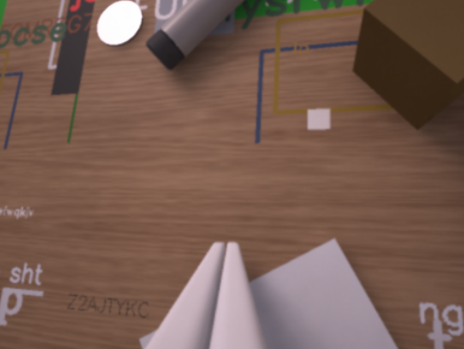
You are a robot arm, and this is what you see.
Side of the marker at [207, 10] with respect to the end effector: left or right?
left
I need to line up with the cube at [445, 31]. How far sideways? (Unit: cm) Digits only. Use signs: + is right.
6.4
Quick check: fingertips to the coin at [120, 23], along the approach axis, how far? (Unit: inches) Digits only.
3.0
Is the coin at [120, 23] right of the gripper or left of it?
left
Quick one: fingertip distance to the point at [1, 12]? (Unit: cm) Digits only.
19.9
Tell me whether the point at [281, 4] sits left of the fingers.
nope
